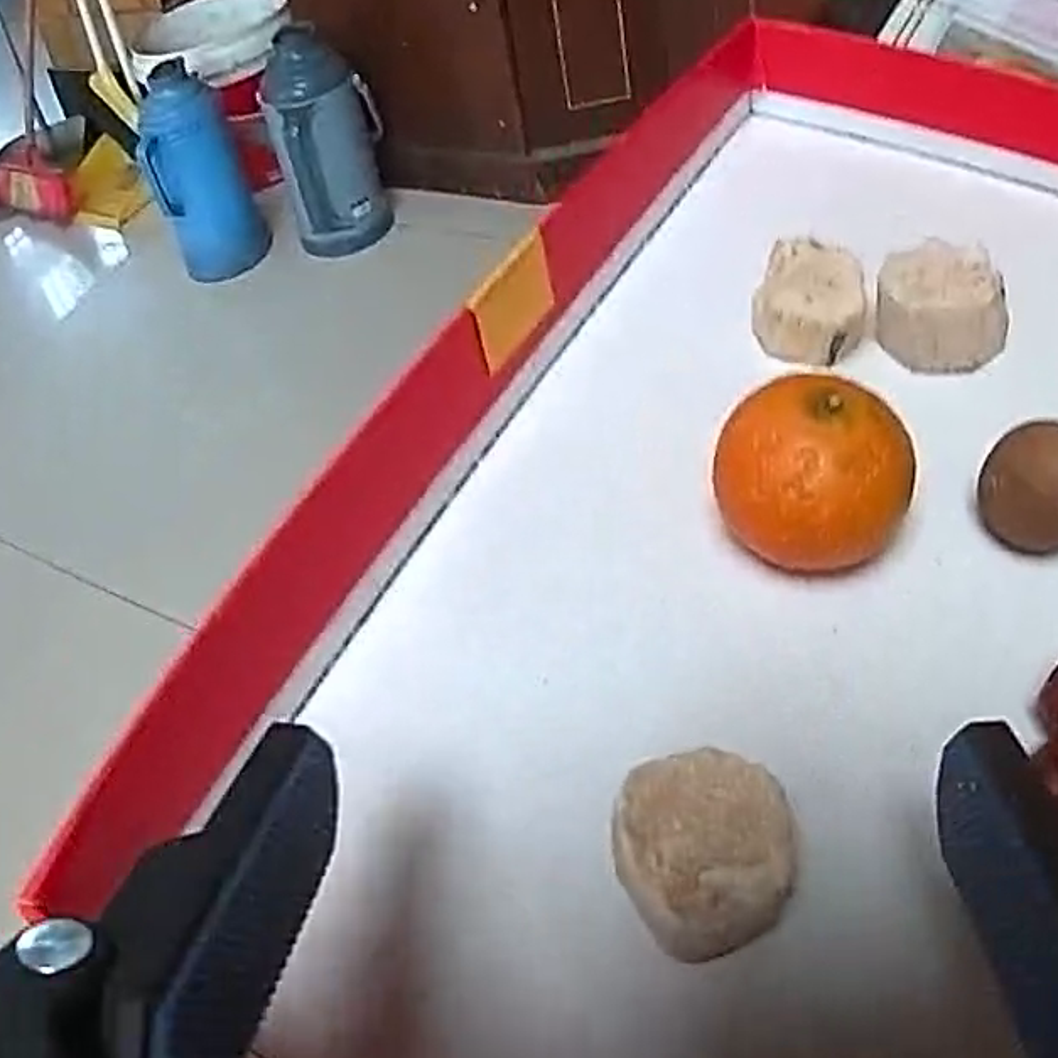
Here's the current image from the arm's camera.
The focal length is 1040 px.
After rotating the photo 90 degrees clockwise, is the orange seen at <815, 456> lower or higher than the brown round fruit seen at <1041, 480>?
(A) higher
(B) lower
A
After exchanging the two side halves of this picture, would the right half contain the brown round fruit seen at <1041, 480>?
(A) no
(B) yes
A
If the camera pans left, does the orange seen at <815, 456> leave the frame earlier or later than whatever is at the centre right now?
(A) later
(B) earlier
B
